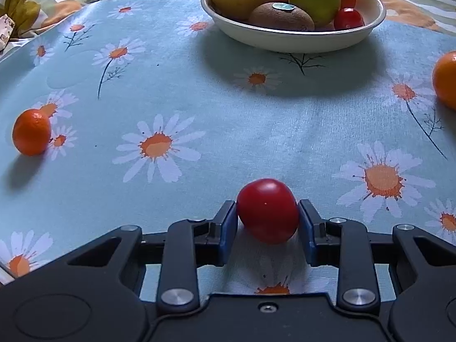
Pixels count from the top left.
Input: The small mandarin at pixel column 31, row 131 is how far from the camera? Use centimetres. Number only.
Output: 18.2
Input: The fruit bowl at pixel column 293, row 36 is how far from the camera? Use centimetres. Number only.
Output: 24.5
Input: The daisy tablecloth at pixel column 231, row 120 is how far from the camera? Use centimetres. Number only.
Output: 22.3
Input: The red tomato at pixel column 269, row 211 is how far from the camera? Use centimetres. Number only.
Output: 13.8
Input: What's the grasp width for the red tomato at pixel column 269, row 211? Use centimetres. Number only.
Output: 2.8
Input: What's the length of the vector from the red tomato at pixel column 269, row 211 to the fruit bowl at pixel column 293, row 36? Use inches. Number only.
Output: 6.3
